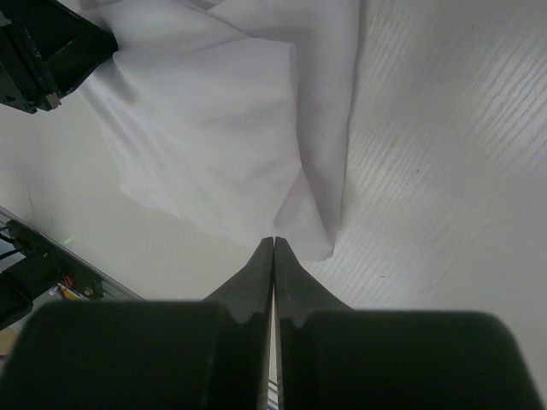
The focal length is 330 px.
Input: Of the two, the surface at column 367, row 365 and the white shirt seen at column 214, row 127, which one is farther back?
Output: the white shirt seen at column 214, row 127
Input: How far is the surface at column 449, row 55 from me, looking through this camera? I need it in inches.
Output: 7.3in
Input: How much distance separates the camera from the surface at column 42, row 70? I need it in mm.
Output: 198mm
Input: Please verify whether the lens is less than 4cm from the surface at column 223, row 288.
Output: no
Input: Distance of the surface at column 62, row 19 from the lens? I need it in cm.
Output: 21.7cm
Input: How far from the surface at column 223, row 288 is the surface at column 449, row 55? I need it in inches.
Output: 7.2in
